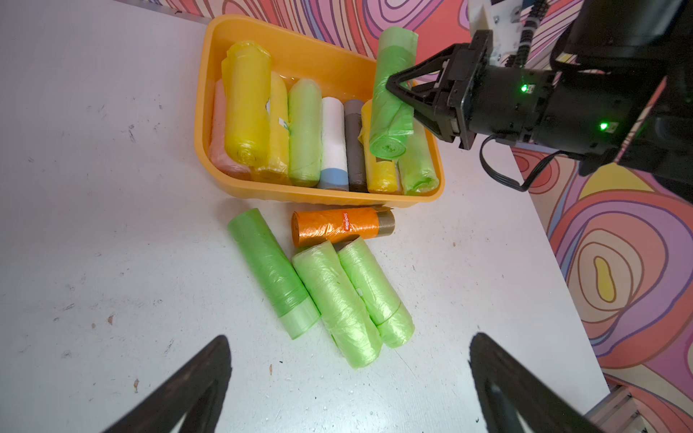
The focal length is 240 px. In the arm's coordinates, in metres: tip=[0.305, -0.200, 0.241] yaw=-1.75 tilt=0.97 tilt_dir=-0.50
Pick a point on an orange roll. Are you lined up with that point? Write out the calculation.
Orange roll: pixel (337, 227)
Spot straight below the gripper: (264, 337)
Gap right in the image ≈ 0.069 m
Gap up in the image ≈ 0.124 m
Image right, in the arm's axes = (cos(yaw), sin(yaw)) = (cos(-1.75), sin(-1.75)) = (-0.178, -0.984)
Image up, in the arm's axes = (-sin(yaw), cos(yaw)) = (0.984, -0.178)
Move = gap right × image right + gap up × image up = 0.069 × (-0.178, -0.984) + 0.124 × (0.984, -0.178) = (0.110, -0.090) m
Target = tip + move = (0.305, -0.200) + (0.110, -0.090) = (0.415, -0.290) m
Length of the move = √(0.110² + (-0.090)²) = 0.142 m
Lined up (within 0.02 m)? 0.142 ≥ 0.02, so no
